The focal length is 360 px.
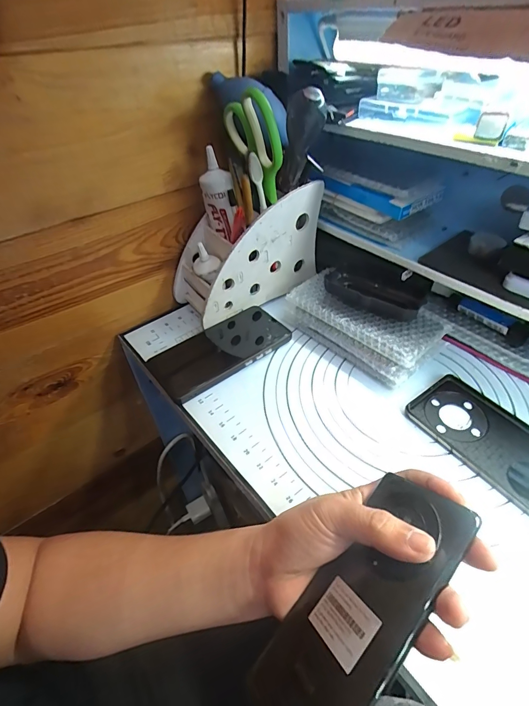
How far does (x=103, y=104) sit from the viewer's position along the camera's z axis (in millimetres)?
309

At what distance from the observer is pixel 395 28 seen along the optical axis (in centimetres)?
28.0

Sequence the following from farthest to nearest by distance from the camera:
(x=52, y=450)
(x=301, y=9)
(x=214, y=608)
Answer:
(x=52, y=450) > (x=301, y=9) > (x=214, y=608)

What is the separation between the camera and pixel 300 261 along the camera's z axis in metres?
0.48

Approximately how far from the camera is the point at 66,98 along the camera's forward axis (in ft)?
0.94

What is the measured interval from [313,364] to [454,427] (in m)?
0.16

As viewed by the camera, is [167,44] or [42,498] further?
[42,498]

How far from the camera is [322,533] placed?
228 millimetres

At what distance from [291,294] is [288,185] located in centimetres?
12.2

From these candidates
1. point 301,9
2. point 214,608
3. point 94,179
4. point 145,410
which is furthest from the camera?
point 145,410

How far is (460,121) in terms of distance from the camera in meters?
0.34

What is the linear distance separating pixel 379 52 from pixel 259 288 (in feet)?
0.90

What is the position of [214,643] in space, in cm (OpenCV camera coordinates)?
(-5.9, 34.4, 42.9)

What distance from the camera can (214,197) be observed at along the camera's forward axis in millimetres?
400

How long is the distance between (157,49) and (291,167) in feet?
0.53

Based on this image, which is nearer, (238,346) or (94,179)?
(94,179)

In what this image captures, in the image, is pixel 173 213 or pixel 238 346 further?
pixel 238 346

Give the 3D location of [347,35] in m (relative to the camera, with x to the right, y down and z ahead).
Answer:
(0.082, -0.310, 0.355)

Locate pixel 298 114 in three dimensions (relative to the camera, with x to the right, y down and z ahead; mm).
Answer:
(32, -221, 336)

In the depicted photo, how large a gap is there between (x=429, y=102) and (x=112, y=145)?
12.17 inches

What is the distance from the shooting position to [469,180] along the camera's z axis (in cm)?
40.9

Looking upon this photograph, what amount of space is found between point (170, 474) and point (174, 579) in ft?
1.48

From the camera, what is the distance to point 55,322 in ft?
1.32
